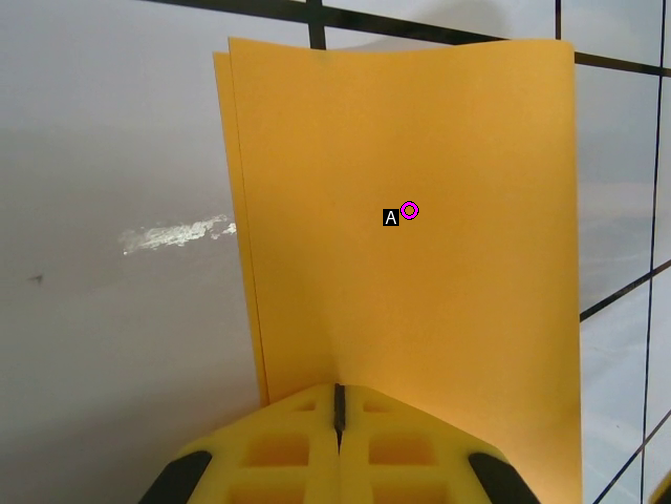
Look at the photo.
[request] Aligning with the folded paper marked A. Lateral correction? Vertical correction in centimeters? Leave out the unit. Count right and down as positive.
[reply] (+2, -4)
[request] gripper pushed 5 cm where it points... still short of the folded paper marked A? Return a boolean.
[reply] false
